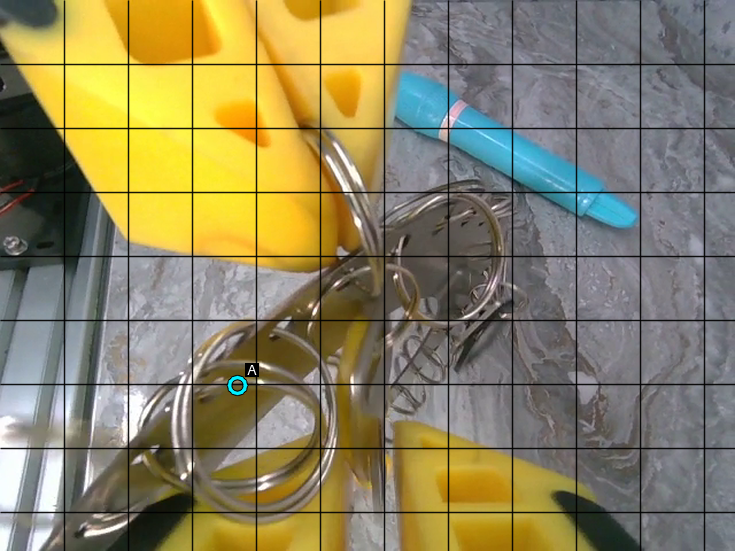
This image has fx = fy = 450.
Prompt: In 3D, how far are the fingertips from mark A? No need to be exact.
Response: It measures 31 millimeters.

